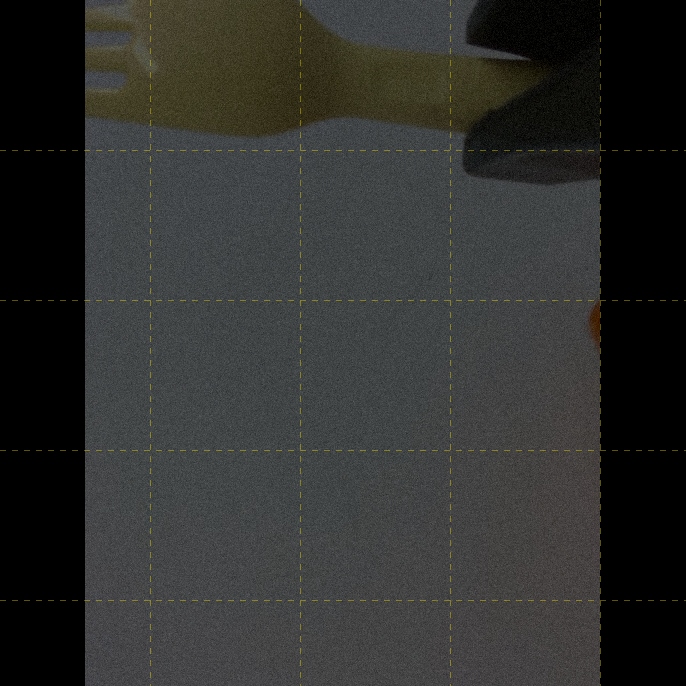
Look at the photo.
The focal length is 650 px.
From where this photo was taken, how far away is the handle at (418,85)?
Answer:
11.5 cm
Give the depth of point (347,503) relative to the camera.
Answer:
34.3 cm
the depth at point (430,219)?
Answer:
40.4 cm
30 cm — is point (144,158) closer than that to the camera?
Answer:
No
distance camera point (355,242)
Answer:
40.1 cm
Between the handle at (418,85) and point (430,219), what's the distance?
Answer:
29.3 cm
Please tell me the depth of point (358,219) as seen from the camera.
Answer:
40.6 cm
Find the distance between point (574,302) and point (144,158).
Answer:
27.5 cm
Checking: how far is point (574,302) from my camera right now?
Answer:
39.2 cm
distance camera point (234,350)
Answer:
37.0 cm
